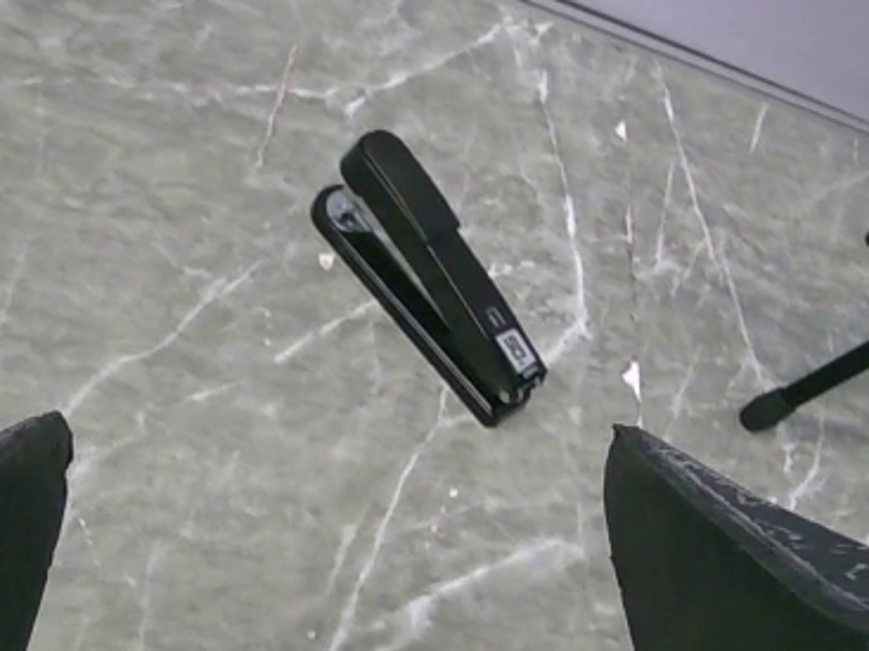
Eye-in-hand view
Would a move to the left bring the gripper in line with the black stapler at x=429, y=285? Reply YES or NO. NO
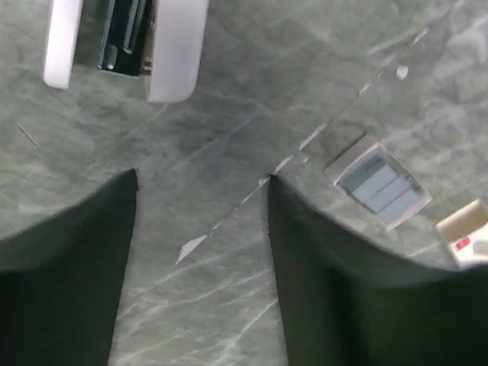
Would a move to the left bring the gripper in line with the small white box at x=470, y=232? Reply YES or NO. NO
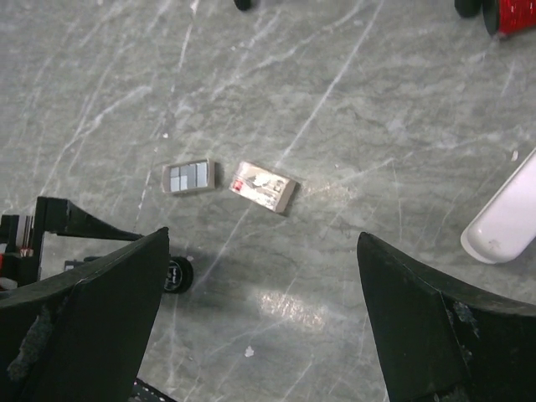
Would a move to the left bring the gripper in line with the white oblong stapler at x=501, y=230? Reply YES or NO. NO
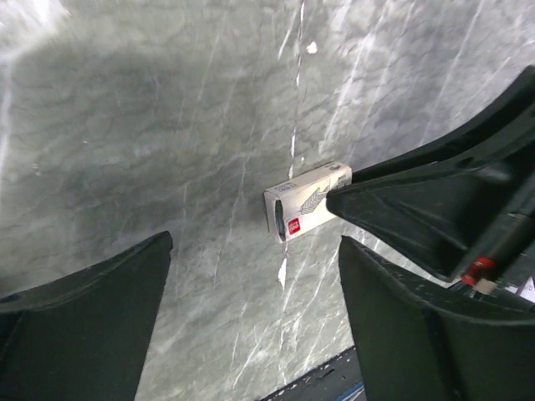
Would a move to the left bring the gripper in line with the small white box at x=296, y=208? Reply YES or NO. NO
